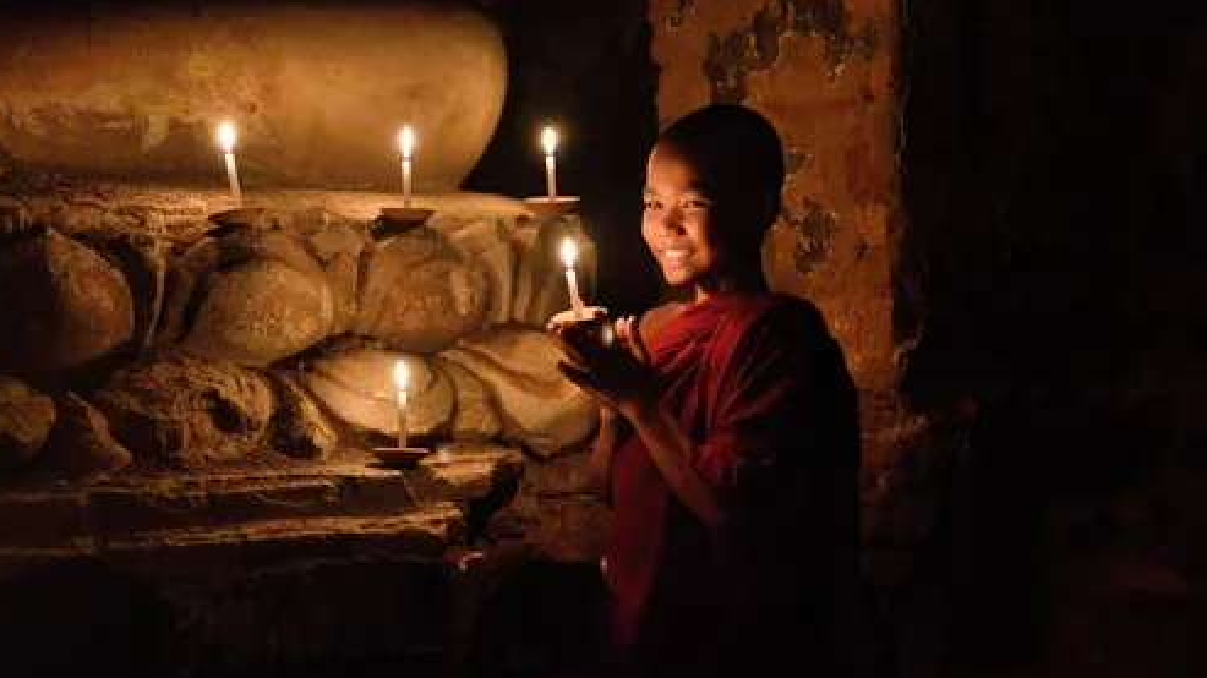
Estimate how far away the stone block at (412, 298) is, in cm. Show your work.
Endpoints: (360, 291), (488, 291)
True size ≈ 27.0 cm
Size in pixels = 488 - 360 = 128 px
Focal length ≈ 1520 px
Distance from the camera = focal length · true size / size in pixels = 1520 · 27.0 / 128 = 320.6 cm
